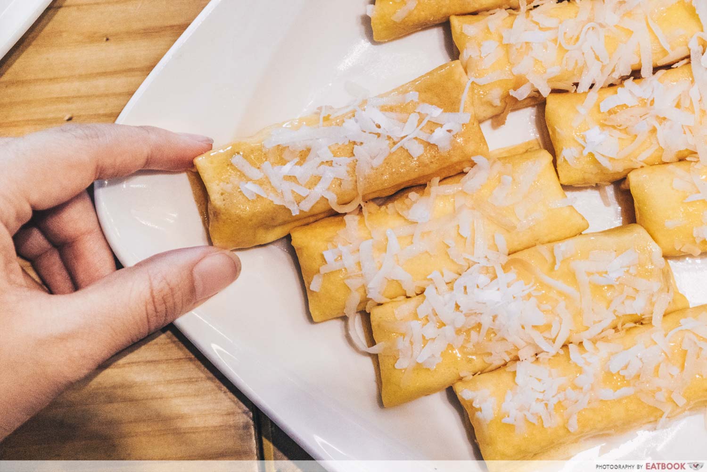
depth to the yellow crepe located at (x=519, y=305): 20 centimeters
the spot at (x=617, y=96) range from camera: 21 centimeters
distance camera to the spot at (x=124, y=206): 20 centimeters
